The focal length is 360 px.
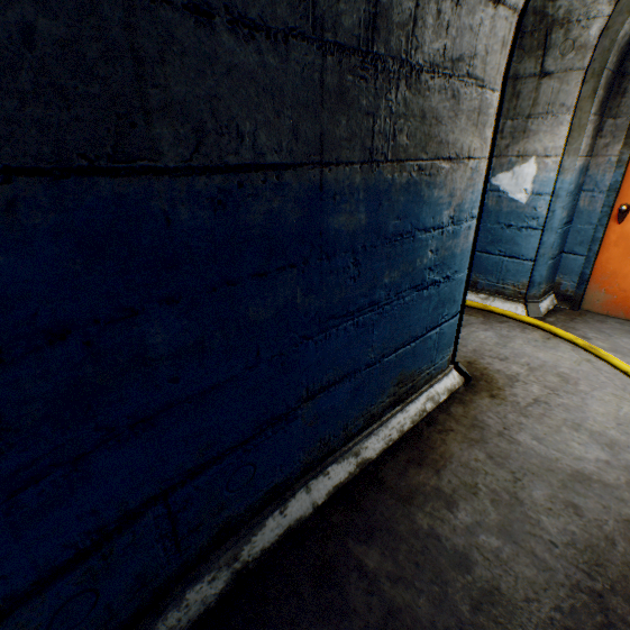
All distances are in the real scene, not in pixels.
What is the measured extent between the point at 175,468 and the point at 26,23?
1.15 m

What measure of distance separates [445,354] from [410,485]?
1.01 m

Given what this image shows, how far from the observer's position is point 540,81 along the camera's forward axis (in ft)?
11.0

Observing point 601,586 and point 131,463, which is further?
point 601,586

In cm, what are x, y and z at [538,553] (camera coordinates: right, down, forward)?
(102, 109, 157)

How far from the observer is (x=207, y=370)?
1.17 metres

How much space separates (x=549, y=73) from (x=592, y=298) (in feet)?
7.62

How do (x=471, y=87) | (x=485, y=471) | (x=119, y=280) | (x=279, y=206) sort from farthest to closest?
(x=485, y=471), (x=471, y=87), (x=279, y=206), (x=119, y=280)

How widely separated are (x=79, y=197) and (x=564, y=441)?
2724mm

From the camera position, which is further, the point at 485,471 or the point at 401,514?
the point at 485,471

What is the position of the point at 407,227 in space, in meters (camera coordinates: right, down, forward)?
(0.45, -0.42, 1.77)

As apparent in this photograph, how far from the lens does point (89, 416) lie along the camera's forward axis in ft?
3.01

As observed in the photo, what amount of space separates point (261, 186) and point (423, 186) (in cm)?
97

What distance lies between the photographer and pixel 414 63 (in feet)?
4.85

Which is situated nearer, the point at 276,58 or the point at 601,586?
the point at 276,58

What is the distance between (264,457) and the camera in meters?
1.50

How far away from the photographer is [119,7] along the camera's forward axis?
0.78m

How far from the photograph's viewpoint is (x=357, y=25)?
1.23m

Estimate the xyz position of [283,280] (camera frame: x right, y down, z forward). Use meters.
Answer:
(-0.11, -0.12, 1.31)

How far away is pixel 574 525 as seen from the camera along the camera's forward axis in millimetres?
1688

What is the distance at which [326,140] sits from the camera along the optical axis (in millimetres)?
1276

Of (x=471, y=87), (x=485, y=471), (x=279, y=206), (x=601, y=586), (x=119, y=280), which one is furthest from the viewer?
(x=485, y=471)

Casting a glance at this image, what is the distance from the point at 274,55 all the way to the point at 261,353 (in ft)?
3.02
